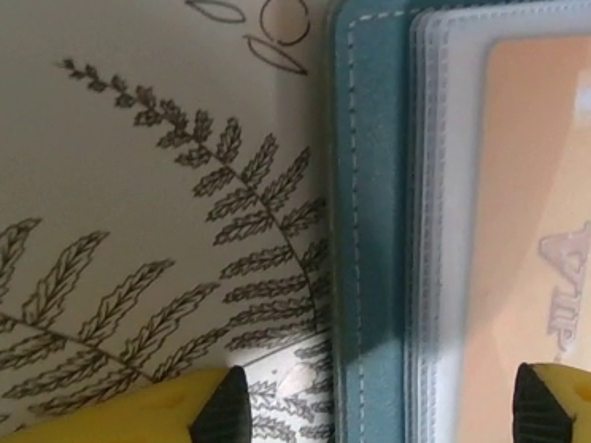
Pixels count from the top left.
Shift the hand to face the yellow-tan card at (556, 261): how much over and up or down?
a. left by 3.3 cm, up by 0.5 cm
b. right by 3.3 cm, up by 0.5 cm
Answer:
b. right by 3.3 cm, up by 0.5 cm
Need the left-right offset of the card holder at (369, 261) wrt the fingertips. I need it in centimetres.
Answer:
Left by 0.2 cm
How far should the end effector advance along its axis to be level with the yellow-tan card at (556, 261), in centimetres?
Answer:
2.8 cm
